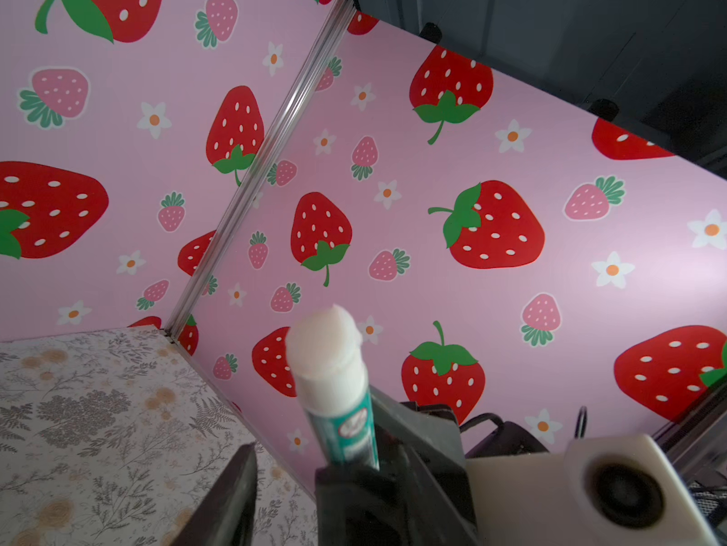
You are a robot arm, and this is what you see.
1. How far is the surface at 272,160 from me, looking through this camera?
Around 0.797 meters.
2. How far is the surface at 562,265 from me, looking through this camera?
Around 0.623 meters.
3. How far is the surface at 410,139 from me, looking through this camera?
Around 0.706 meters.
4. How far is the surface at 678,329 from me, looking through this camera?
Around 0.577 meters.
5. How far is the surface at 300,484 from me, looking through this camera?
Around 0.683 meters.
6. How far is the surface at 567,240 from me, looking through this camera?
Around 0.622 meters.
